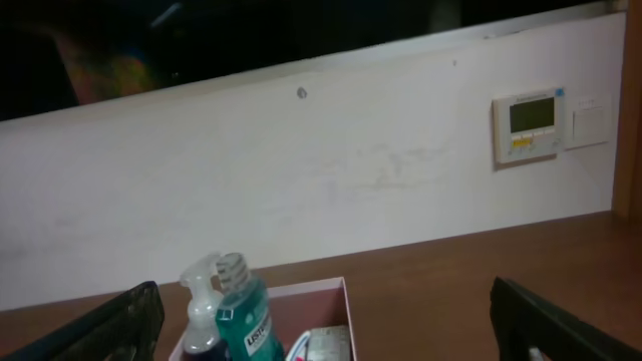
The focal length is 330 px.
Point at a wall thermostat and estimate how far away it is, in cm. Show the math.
Pixel: (529, 114)
Endpoints: (494, 132), (564, 119)
Size in the image = √((564 − 494)² + (132 − 119)²) = 71 px
Real size ≈ 13.0 cm
Depth = focal length × real size ÷ size in the image = 330 × 13.0 ÷ 71 = 60.4 cm
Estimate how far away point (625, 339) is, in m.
0.37
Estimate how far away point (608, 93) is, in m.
0.58
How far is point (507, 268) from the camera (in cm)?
53.1
